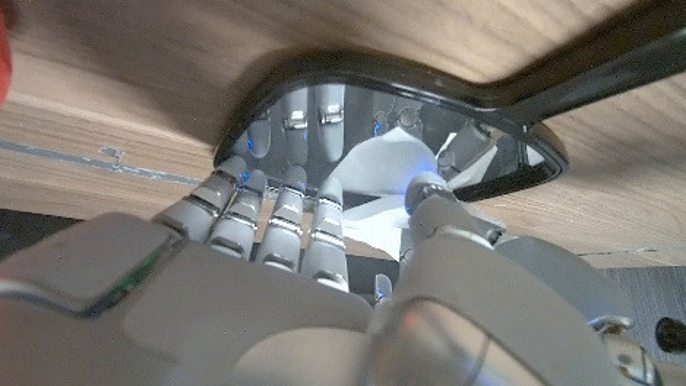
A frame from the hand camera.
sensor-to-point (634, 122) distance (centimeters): 16.3
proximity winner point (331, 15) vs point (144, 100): point (331, 15)
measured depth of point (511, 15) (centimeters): 10.4
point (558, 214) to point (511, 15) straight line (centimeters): 26.9
